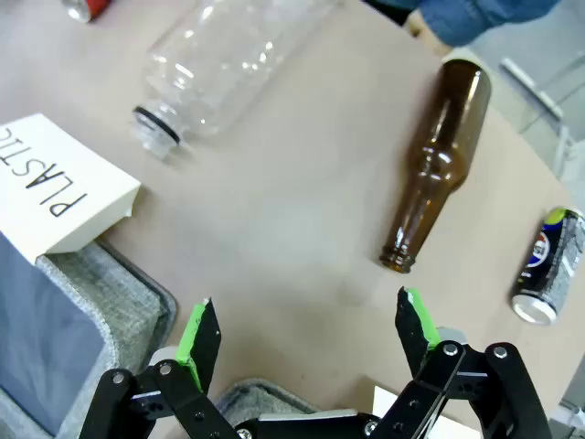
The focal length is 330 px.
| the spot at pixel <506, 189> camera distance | 288 mm |
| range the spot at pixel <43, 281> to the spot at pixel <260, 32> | 291 mm |
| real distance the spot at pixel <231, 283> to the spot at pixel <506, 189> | 278 mm |
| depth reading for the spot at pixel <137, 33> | 257 mm |
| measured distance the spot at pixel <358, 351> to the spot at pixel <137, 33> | 350 mm |
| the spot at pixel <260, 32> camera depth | 268 mm |
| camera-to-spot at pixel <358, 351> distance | 254 mm |
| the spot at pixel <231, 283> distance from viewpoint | 248 mm |
